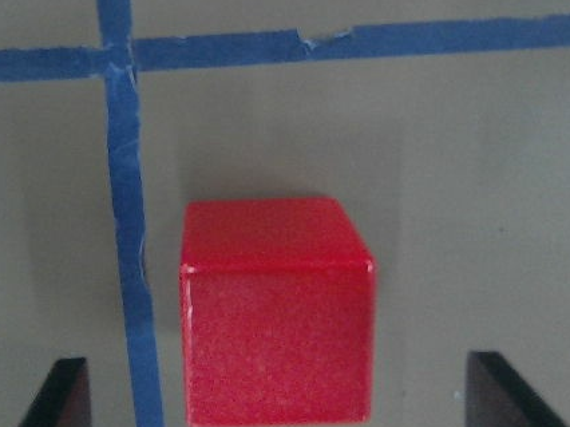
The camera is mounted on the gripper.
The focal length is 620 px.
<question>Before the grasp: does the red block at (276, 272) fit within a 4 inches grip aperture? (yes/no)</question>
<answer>Yes</answer>
